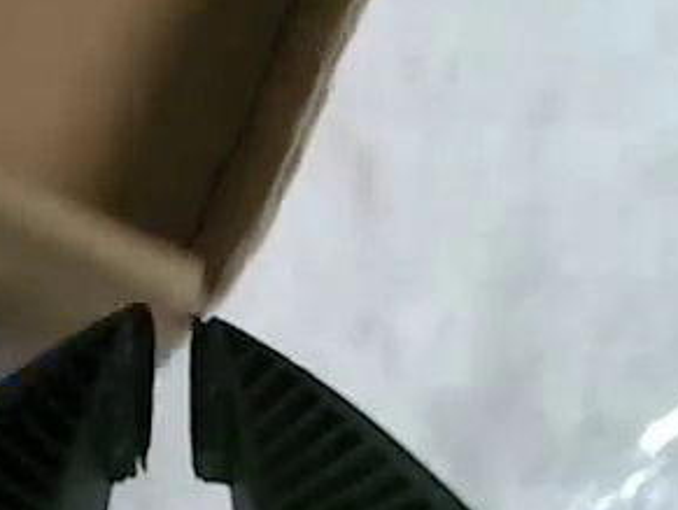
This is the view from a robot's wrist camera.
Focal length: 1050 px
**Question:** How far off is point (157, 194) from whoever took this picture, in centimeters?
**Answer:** approximately 17.4 centimeters

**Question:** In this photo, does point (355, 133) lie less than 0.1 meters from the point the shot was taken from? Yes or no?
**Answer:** no

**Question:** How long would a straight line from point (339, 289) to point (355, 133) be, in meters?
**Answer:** approximately 0.029 meters

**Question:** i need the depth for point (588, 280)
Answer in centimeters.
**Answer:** approximately 19.3 centimeters

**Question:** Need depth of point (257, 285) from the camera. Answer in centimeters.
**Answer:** approximately 18.6 centimeters

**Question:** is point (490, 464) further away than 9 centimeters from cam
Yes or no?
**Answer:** yes

